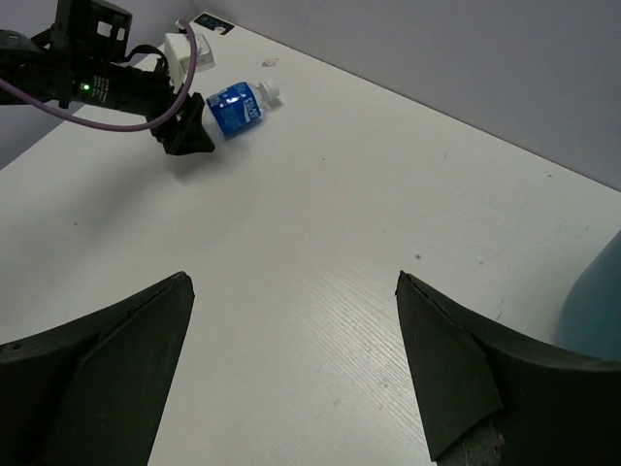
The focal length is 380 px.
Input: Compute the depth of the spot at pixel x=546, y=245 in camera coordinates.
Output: ~44.6 cm.
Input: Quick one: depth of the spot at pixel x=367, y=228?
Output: ~50.2 cm.
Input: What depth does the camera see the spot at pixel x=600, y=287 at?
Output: ~28.9 cm.
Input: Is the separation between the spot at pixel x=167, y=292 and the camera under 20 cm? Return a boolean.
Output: True
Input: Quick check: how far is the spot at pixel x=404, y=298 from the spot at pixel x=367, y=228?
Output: ~36.8 cm.
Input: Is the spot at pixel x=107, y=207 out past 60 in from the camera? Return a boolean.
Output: False
